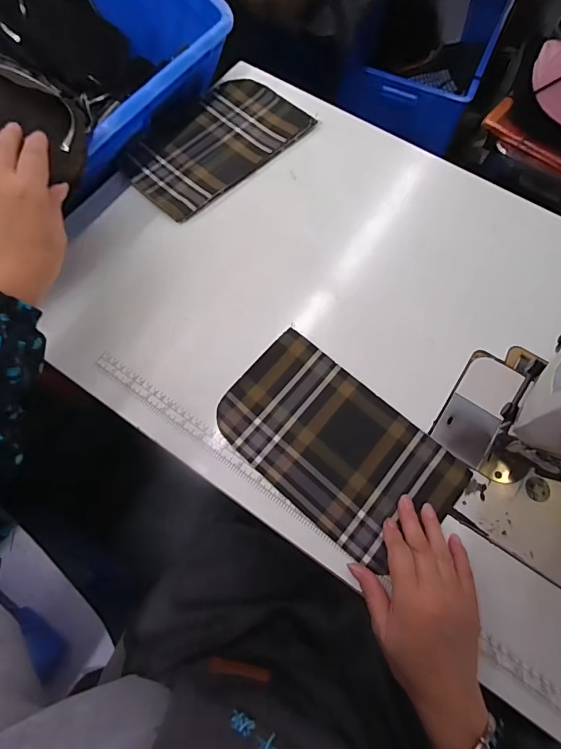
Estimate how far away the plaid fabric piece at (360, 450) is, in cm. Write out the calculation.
Opposite edges: (255, 361), (441, 520)
Real size ≈ 25.6 cm
Size in the image = √((441 - 255)² + (520 - 361)²) = 245 px
Focal length ≈ 400 px
Distance = focal length × real size / size in the image = 400 × 25.6 / 245 = 41.8 cm
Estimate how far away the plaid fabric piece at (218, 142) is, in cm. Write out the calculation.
Opposite edges: (138, 191), (277, 93)
Real size ≈ 23.9 cm
Size in the image = √((277 - 138)² + (191 - 93)²) = 170 px
Distance = focal length × real size / size in the image = 400 × 23.9 / 170 = 56.2 cm
